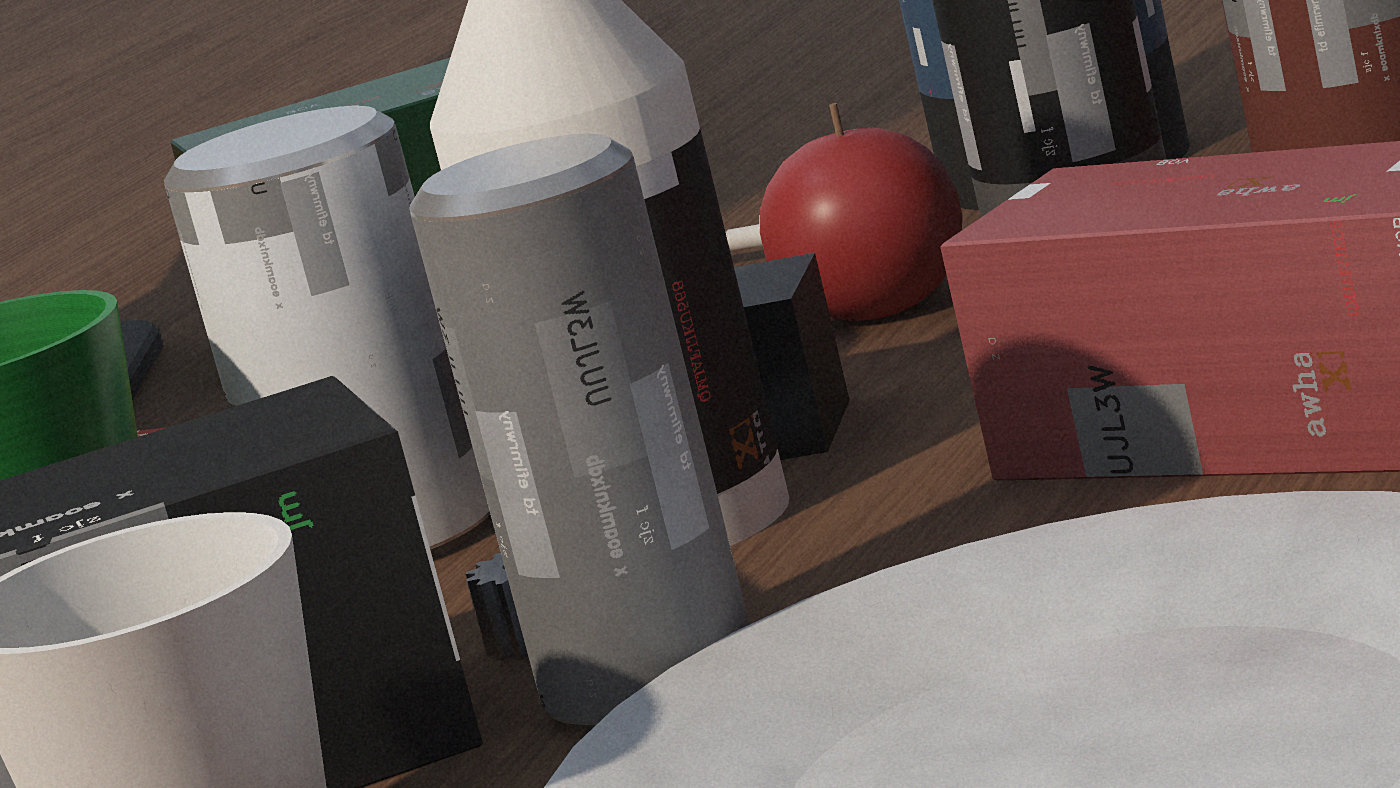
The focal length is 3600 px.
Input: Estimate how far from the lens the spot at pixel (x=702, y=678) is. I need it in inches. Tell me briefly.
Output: Estimated at 32.5 in.
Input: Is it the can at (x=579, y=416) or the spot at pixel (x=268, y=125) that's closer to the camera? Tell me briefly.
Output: Should be the can at (x=579, y=416).
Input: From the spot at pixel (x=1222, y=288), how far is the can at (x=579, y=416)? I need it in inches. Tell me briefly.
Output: About 7.1 in apart.
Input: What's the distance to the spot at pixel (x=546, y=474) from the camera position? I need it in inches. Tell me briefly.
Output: 32.5 in, roughly.
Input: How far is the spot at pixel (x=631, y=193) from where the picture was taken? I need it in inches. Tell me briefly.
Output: Estimated at 32.4 in.
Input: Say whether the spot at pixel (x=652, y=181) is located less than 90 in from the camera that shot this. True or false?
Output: true
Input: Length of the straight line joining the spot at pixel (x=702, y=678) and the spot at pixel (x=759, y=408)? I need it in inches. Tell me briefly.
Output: Around 6.1 in.
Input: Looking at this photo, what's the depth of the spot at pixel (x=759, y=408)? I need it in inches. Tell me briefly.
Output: About 38.1 in from the camera.
